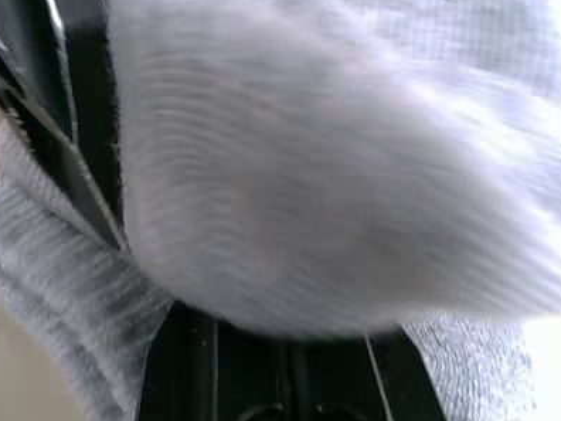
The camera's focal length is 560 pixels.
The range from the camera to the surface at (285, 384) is 6.3 centimeters.
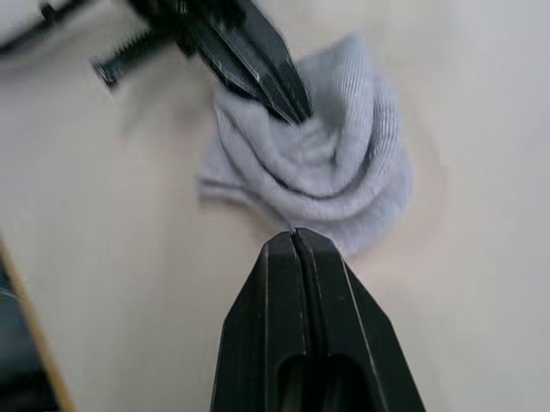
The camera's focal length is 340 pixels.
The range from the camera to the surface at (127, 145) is 16.9 centimeters.
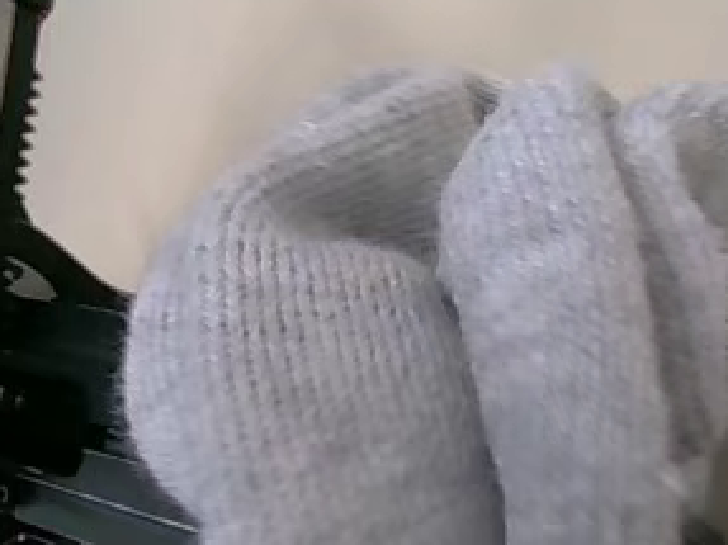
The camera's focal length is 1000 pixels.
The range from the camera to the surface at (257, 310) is 7.1 centimeters.
